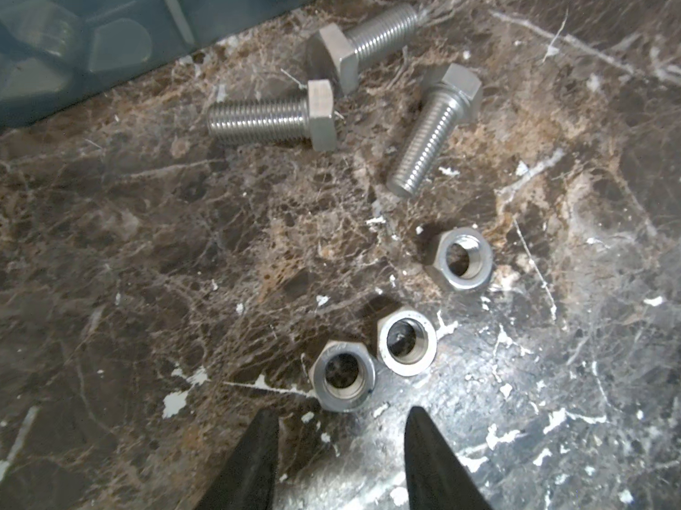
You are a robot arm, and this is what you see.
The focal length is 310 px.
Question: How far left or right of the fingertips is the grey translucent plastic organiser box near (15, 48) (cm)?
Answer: It comes to 10.0 centimeters left.

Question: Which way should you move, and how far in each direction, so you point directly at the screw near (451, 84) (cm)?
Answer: Move the gripper 4.4 centimeters right and 8.9 centimeters up.

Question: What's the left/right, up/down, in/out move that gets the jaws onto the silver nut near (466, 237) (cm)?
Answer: 5.2 centimeters right, 3.6 centimeters up and 5.3 centimeters forward, relative to the hand.

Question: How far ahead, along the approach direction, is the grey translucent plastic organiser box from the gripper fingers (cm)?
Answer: Roughly 4.8 centimeters.

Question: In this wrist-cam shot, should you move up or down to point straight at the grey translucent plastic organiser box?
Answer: It has to go up to point at the grey translucent plastic organiser box.

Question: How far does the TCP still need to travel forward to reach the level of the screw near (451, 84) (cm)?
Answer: 7.3 centimeters ahead.

